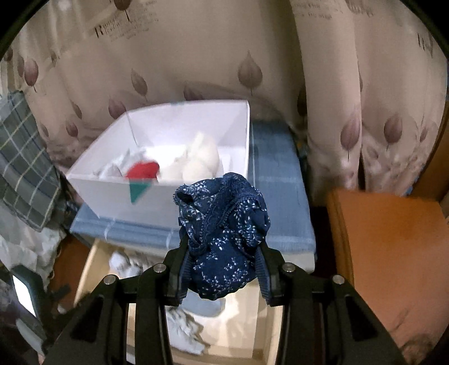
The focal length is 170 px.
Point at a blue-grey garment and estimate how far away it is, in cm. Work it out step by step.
Position in the image: (223, 216)
Opposite edges: (188, 242), (269, 227)
Span in pixels = √((269 − 188)² + (242 − 227)²) = 82 px
Physical span ≈ 5.1 cm
Depth = focal length × physical span ÷ span in pixels = 170 × 5.1 ÷ 82 = 10.6 cm
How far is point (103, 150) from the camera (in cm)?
29.5
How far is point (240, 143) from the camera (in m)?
0.395
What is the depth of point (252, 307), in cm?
28.7
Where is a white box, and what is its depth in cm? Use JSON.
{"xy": [173, 124], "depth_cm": 37.4}
